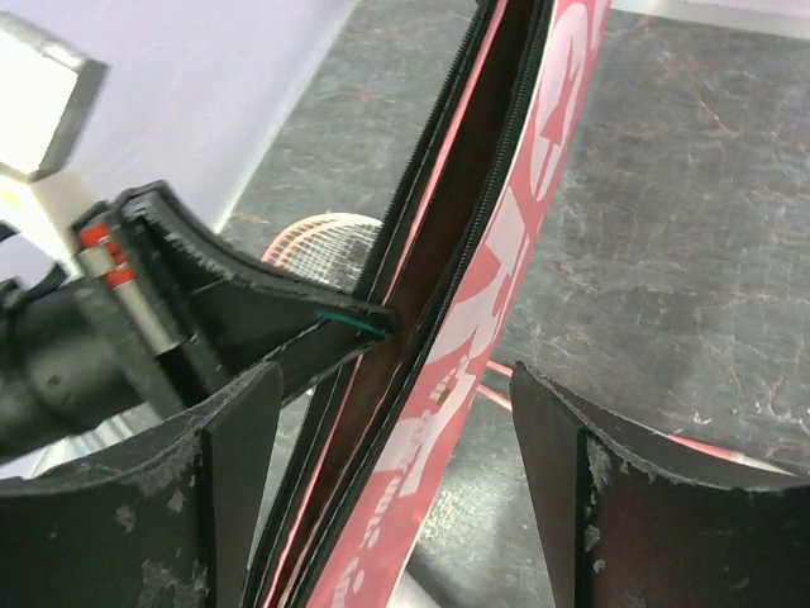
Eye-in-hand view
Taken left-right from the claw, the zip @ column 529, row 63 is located 5.5 centimeters to the right.
